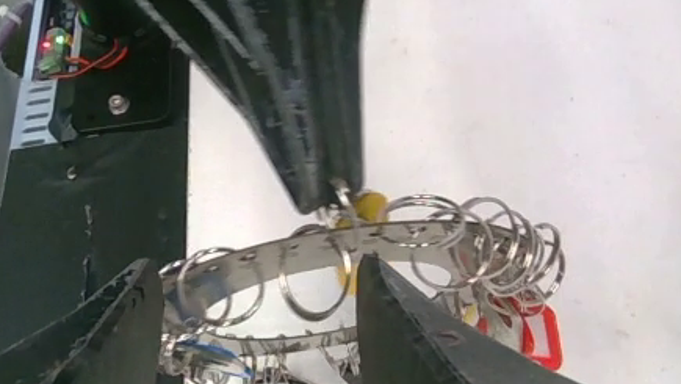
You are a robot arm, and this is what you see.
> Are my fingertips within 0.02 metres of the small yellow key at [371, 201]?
No.
